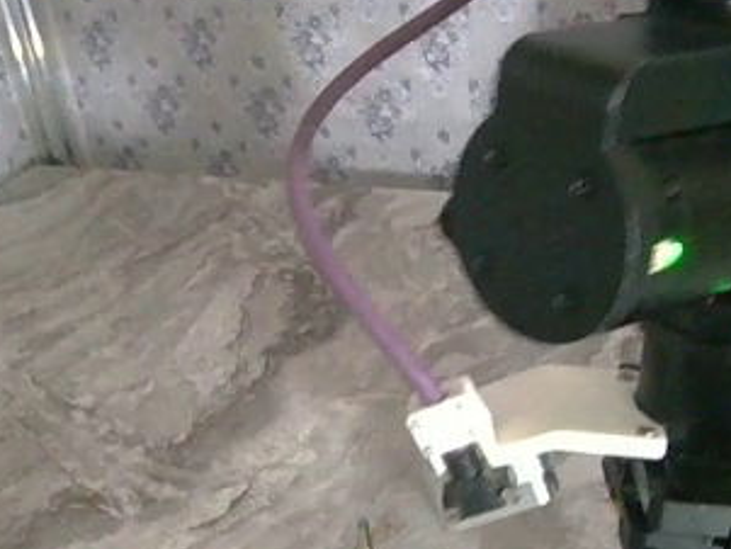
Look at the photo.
In camera coordinates, the point at 627,411 has a depth of 28.9 cm.
When the point at 411,83 and the point at 253,321 are compared by distance to the camera, the closer is the point at 253,321.
From the camera's viewpoint, the closer of the point at 74,71 and the point at 117,511 is the point at 117,511.
The segment joining the point at 627,411 and the point at 20,314 has a length of 50.4 cm.
The distance of the point at 74,71 from the point at 411,83 is about 36.3 cm.
Measured in 3D, the distance from the point at 338,300 to the point at 117,511 is 22.0 cm.
From where the picture was taken, the point at 20,314 is about 67.3 cm away.
